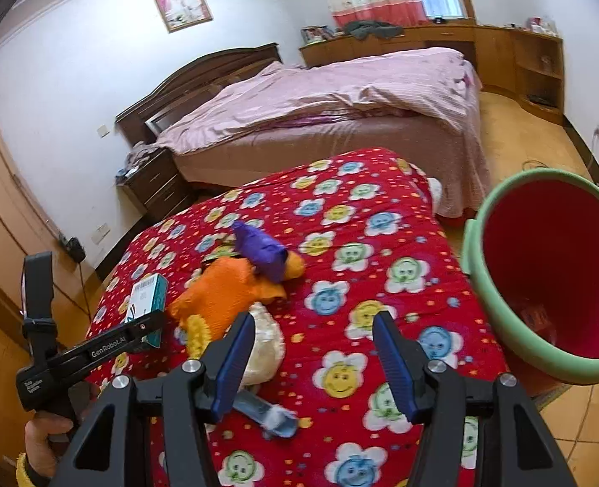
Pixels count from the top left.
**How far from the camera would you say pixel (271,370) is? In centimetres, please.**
17.1

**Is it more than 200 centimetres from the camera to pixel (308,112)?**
no

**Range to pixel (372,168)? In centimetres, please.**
35.5

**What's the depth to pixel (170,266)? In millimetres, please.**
362

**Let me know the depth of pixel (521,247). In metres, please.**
0.254

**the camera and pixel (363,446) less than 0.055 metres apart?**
no

